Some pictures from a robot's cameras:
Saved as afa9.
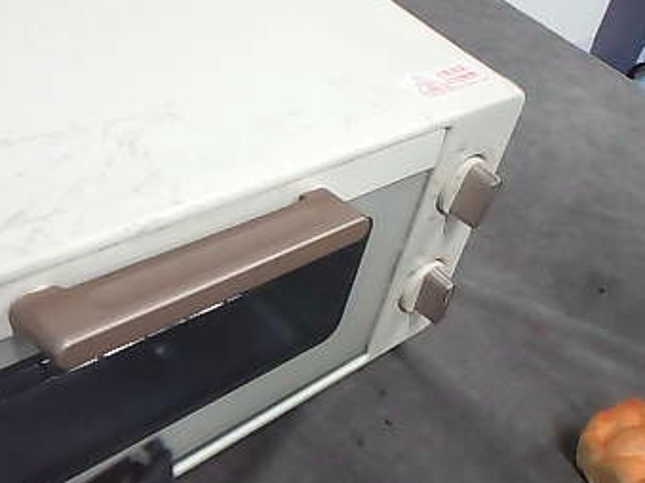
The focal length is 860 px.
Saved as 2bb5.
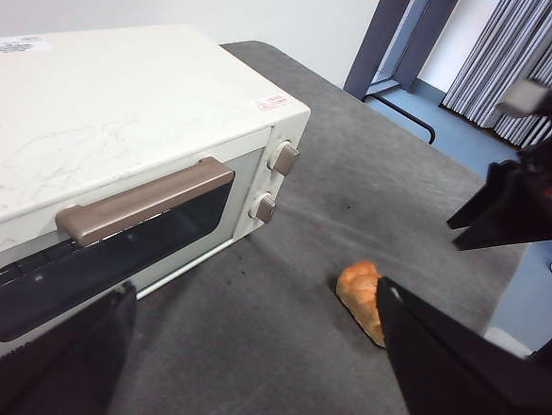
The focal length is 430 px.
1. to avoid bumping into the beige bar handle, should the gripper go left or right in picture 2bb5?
right
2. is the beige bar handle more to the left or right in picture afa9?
left
